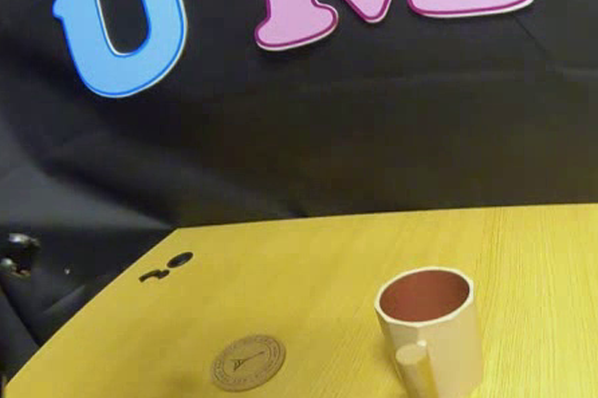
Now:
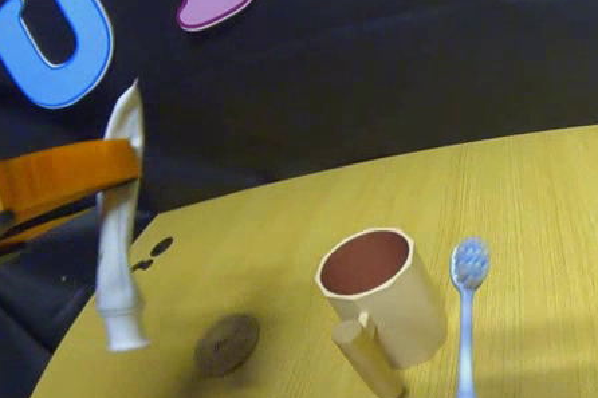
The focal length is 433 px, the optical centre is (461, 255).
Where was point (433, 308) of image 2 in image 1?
[477, 349]
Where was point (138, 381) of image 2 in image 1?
[143, 385]
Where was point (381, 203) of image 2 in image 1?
[415, 250]
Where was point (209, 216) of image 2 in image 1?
[235, 239]
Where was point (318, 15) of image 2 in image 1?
[390, 58]
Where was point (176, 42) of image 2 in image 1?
[248, 57]
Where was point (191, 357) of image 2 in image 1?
[205, 369]
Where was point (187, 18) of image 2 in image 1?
[265, 35]
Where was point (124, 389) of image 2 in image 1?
[125, 390]
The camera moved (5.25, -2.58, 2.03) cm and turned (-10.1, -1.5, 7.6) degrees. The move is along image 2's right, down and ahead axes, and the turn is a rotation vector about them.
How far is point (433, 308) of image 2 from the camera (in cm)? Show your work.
Match in image 1: (477, 349)
Lens distortion: too large to triangulate
Estimated depth: about 33.6 cm
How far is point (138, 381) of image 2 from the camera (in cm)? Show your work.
Match in image 1: (143, 385)
Lens distortion: too large to triangulate
Estimated depth: about 40.2 cm
